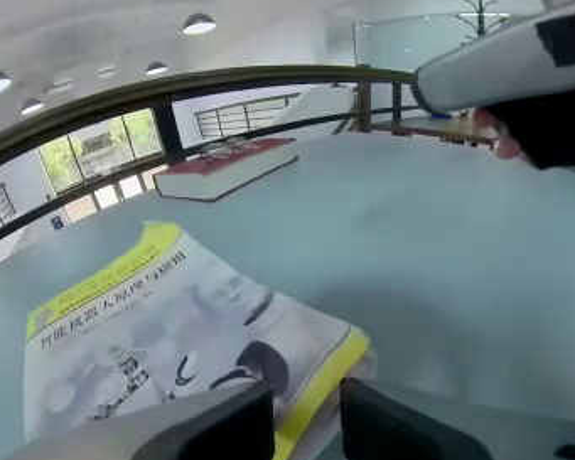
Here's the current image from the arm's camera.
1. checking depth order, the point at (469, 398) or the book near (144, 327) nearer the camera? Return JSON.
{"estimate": "point at (469, 398)"}
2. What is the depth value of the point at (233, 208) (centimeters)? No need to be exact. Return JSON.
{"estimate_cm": 38}
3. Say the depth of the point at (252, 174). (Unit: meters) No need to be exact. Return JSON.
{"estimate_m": 0.48}
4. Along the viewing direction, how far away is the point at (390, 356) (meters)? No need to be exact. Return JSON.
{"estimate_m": 0.13}
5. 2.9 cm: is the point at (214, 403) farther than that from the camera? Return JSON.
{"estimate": true}
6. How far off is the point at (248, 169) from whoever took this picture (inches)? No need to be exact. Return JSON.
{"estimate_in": 19}
